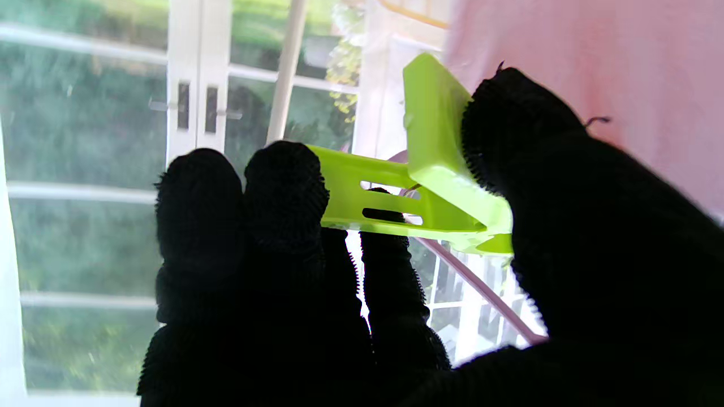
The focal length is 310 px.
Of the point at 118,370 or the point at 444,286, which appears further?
the point at 444,286

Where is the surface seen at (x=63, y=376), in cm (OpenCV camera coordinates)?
(-47.9, 28.6, 50.5)

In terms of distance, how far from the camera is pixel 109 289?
19.84 inches

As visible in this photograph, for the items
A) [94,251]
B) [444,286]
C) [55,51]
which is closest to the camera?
[55,51]

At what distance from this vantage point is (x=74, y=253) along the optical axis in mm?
483

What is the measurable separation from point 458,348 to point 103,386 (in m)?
0.71

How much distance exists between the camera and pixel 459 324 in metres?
0.71

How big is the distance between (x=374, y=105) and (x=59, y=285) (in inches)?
23.31

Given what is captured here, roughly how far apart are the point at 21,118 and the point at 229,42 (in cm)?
30.9

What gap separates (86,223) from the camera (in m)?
0.48

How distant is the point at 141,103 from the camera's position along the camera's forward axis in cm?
46.4

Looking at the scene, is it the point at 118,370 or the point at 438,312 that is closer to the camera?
the point at 118,370

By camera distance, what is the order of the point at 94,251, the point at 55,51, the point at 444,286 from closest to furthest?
the point at 55,51 → the point at 94,251 → the point at 444,286

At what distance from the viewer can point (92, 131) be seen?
1.497ft

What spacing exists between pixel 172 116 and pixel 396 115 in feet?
1.22

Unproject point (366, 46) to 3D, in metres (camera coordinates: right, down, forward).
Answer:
(0.027, -0.272, 0.528)

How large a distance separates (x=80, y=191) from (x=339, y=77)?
44.6 centimetres

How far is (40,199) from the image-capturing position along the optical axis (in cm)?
45.7

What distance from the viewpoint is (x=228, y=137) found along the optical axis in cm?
50.7

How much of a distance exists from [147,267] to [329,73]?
0.45 metres

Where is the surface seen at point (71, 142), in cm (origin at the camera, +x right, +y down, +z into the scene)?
(-41.2, -9.3, 45.2)

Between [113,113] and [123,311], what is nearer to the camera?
[113,113]

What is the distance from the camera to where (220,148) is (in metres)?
0.51
